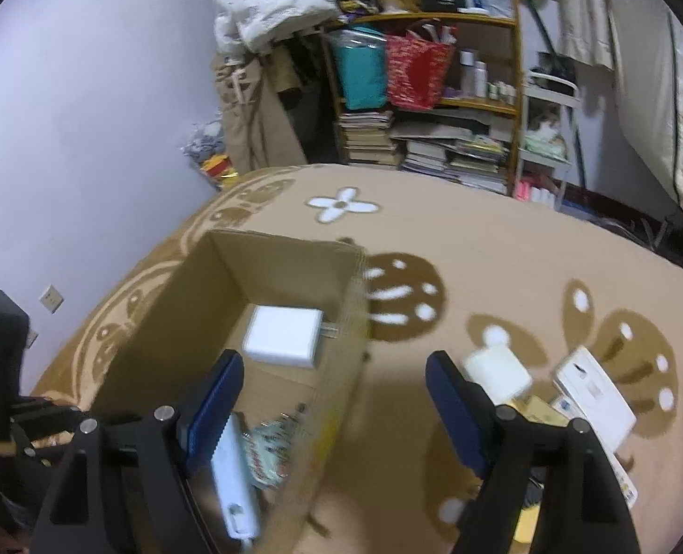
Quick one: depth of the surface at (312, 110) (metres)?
1.072 m.
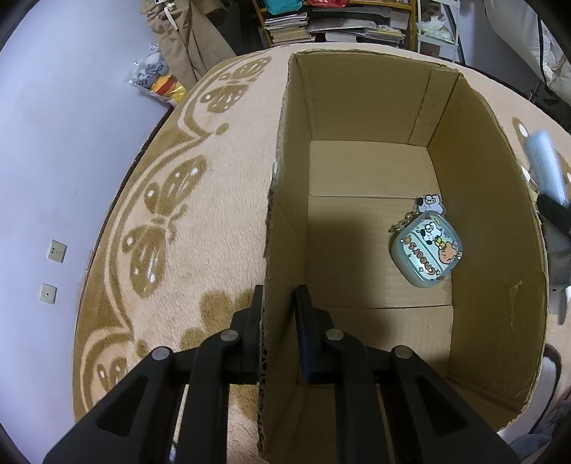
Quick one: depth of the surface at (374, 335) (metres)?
0.154 m.
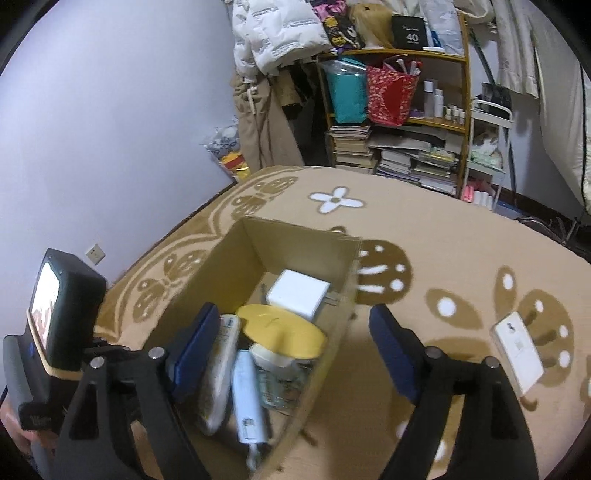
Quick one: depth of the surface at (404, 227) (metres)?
0.343 m.
